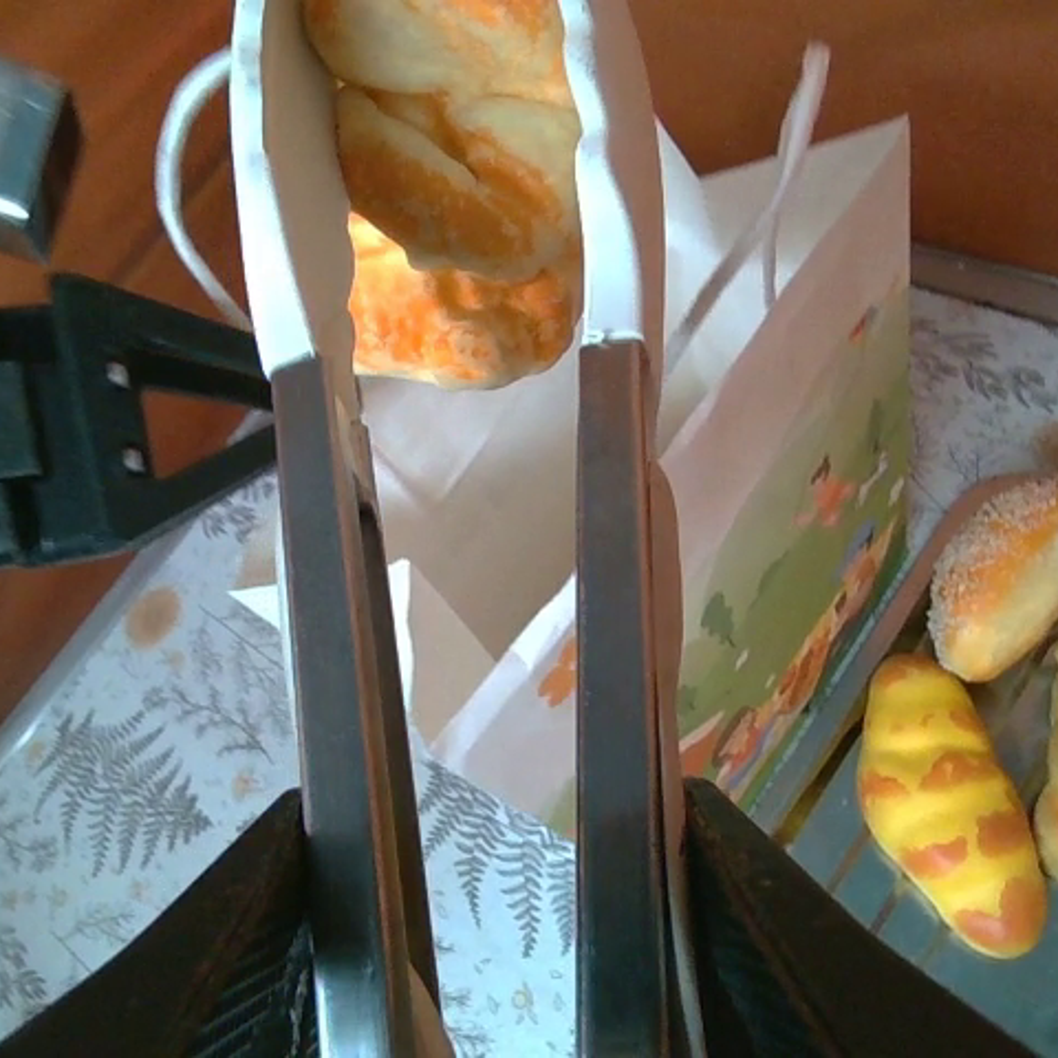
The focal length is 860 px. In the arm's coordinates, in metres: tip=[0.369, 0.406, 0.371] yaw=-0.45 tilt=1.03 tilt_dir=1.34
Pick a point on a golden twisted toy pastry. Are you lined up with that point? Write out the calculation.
Golden twisted toy pastry: at (441, 177)
Spot straight below the gripper: (495, 824)
Error right in the image ~ 0.000 m
Error up in the image ~ 0.092 m
Image right, in the arm's axes = (cos(yaw), sin(yaw)) = (cos(-0.45), sin(-0.45)) = (0.900, -0.435)
Image up, in the arm's axes = (-sin(yaw), cos(yaw)) = (0.435, 0.900)
Move = error right * image right + error up * image up = 0.000 * (0.900, -0.435) + 0.092 * (0.435, 0.900) = (0.040, 0.083) m
New position = tip + move = (0.369, 0.406) + (0.040, 0.083) = (0.409, 0.489) m
Length of the move = sqrt(0.040**2 + 0.083**2) = 0.092 m
Lined up (within 0.02 m)? 0.092 >= 0.02, so no
